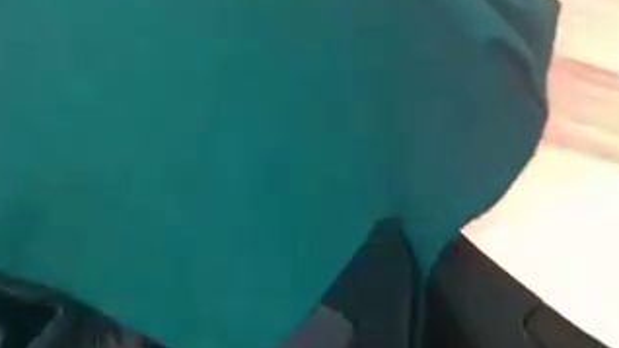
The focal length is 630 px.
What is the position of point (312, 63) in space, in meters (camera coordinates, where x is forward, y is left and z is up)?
(0.145, -0.001, 0.026)

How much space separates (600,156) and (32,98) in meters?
0.155

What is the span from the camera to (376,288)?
74 mm

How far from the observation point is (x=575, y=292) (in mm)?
189

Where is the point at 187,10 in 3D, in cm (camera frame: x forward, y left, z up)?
(15.3, 2.9, 4.0)

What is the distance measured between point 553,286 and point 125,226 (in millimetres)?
126

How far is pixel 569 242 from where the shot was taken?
0.184 meters

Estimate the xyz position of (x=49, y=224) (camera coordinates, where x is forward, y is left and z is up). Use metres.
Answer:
(0.170, 0.068, -0.013)

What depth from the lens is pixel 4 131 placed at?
0.543 ft

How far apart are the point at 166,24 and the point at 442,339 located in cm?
10.7

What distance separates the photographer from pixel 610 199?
0.178 m

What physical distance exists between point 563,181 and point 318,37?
0.283 ft

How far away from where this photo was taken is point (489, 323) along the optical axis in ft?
0.220

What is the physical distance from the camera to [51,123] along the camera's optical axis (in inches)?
6.47

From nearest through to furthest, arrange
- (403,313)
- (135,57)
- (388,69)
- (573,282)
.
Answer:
(403,313)
(388,69)
(135,57)
(573,282)

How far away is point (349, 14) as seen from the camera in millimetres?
141

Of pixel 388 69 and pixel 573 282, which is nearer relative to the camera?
pixel 388 69

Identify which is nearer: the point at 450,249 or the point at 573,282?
the point at 450,249

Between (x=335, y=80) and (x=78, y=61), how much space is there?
2.62 inches

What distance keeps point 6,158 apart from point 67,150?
0.053ft

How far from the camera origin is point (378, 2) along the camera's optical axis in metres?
0.138

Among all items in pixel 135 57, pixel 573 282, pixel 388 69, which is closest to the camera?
pixel 388 69

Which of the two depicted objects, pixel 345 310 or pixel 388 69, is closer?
pixel 345 310
